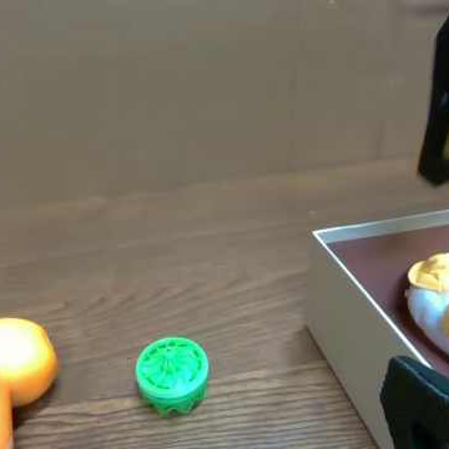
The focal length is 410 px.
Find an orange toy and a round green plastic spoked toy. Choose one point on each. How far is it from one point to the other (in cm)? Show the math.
Orange toy: at (10, 338), depth: about 27.5 cm
Round green plastic spoked toy: at (171, 362), depth: about 28.7 cm
Gap in the image plane: about 11.1 cm
Depth gap = 28.7 - 27.5 = 1.2 cm
Total distance = sqrt(gap in the image plane^2 + depth gap^2) = sqrt(11.1^2 + 1.2^2) = 11.2 cm
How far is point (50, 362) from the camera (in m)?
0.284
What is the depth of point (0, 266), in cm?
46.4
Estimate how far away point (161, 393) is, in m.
0.267
